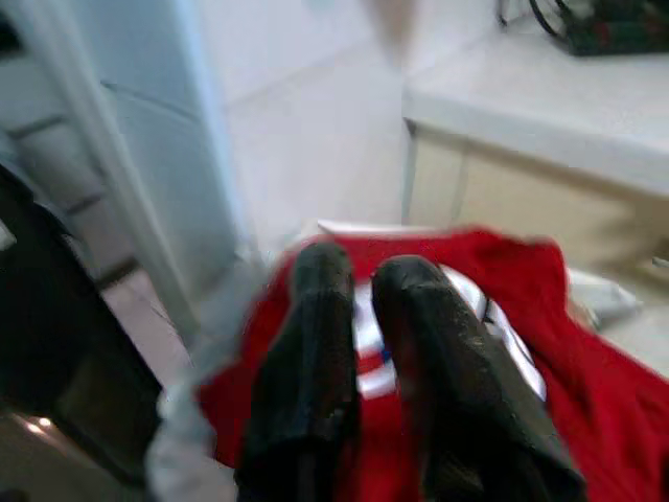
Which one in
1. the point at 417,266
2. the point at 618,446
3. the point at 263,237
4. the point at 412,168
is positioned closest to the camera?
the point at 417,266

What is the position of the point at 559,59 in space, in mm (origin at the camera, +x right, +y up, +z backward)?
(265, 220, -496)

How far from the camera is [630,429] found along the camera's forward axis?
20.7 centimetres

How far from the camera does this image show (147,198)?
38.1cm

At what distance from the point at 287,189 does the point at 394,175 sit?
0.479 feet

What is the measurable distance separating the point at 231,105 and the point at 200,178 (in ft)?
0.258

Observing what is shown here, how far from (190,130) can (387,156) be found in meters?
0.187

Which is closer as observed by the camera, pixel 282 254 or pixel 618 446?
pixel 618 446

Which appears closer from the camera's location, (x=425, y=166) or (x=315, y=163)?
(x=315, y=163)

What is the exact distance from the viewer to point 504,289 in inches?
10.24

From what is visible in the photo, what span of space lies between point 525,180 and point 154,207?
0.346 m

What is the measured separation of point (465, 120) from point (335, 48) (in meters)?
0.176

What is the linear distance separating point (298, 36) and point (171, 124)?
106mm

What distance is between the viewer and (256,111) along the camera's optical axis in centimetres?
25.8

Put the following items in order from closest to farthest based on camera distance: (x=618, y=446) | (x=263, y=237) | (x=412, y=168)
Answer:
(x=618, y=446)
(x=263, y=237)
(x=412, y=168)

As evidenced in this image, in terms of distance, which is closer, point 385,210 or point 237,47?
point 237,47

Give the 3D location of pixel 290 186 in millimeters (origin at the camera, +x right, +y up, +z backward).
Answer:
(-33, 44, -313)

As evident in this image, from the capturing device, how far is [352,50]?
30.4cm

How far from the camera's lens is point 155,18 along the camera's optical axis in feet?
0.788

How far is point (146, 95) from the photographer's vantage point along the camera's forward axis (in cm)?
29.4

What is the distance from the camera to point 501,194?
0.421m

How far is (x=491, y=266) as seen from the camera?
0.272 metres

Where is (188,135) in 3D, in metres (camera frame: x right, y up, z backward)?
(-0.098, 0.074, -0.283)
